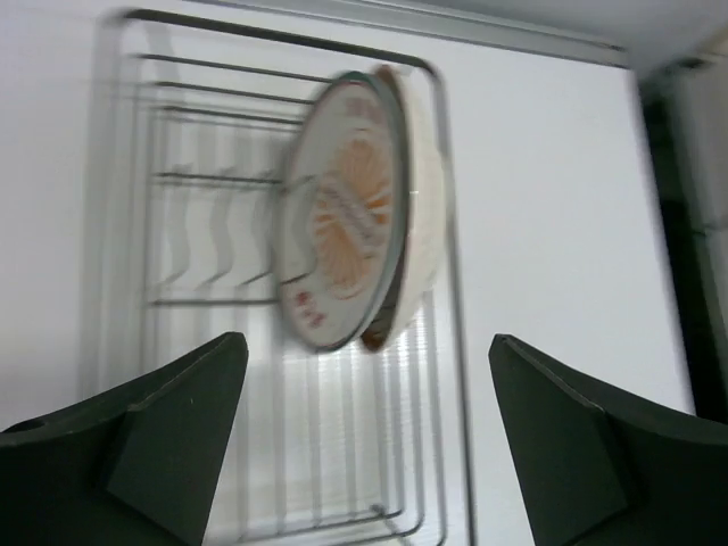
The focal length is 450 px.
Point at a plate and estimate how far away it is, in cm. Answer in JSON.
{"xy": [342, 204], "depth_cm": 33.6}
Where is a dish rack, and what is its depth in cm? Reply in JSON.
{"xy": [349, 446], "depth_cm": 40.9}
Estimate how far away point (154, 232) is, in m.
0.387
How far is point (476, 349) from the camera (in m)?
0.469
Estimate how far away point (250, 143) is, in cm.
42.8
